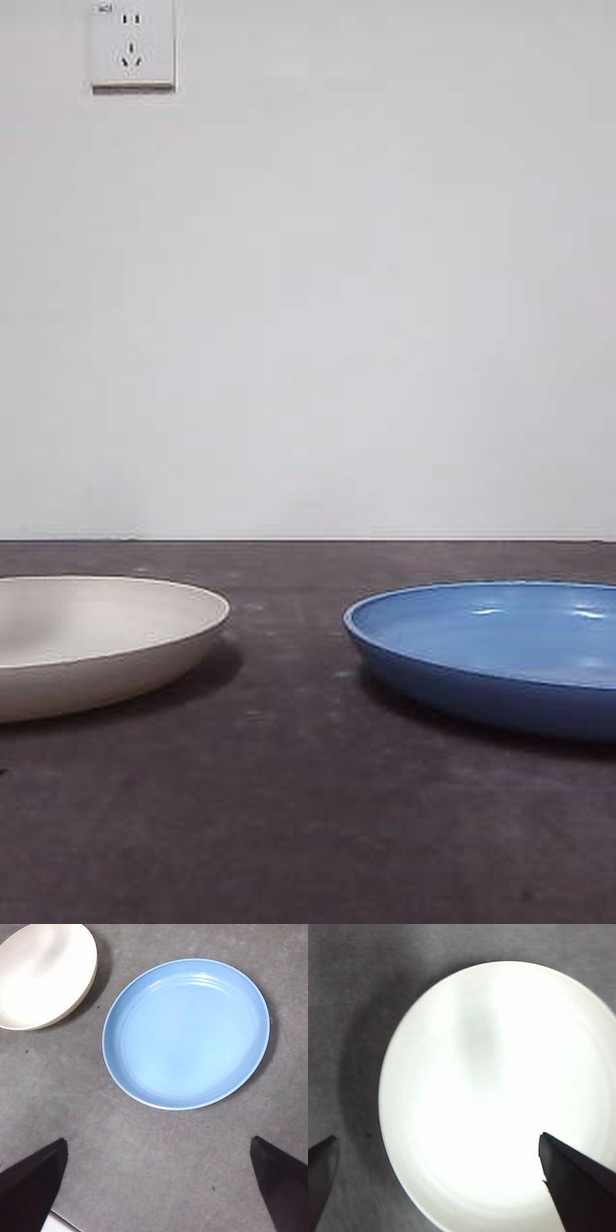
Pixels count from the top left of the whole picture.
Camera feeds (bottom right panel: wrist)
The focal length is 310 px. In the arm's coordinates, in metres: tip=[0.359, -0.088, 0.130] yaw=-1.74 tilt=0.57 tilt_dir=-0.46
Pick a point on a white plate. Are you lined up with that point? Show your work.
White plate: pixel (510, 1096)
Where the gripper would land: (416, 1135)
Offset right in the picture ~ 0.075 m
Offset up in the picture ~ 0.029 m
Picture right, in the arm's axes = (cos(yaw), sin(yaw)) = (cos(-1.74), sin(-1.74)) = (-0.168, -0.986)
Picture up, in the arm's axes = (-sin(yaw), cos(yaw)) = (0.986, -0.168)
Move = offset right * picture right + offset up * picture up = 0.075 * (-0.168, -0.986) + 0.029 * (0.986, -0.168) = (0.016, -0.079) m
Target = tip + move = (0.359, -0.088) + (0.016, -0.079) = (0.375, -0.167) m
Distance to move = sqrt(0.016**2 + (-0.079)**2) = 0.081 m
Lined up (within 0.02 m)? 0.081 >= 0.02, so no
